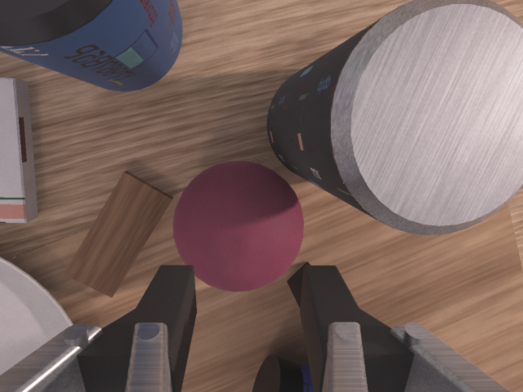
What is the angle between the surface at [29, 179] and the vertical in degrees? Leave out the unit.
0
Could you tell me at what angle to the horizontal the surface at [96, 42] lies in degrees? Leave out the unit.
90
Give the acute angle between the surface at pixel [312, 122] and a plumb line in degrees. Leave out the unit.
0
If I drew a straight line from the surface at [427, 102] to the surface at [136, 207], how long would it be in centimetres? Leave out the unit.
16.1
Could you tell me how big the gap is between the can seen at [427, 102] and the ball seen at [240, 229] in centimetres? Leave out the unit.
0.7
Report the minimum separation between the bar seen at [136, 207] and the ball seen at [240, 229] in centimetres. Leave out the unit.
1.3
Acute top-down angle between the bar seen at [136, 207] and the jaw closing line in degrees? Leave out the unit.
58
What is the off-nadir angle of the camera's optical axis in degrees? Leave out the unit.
13
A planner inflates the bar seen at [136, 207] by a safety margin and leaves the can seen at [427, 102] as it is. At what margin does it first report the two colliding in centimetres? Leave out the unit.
6.4
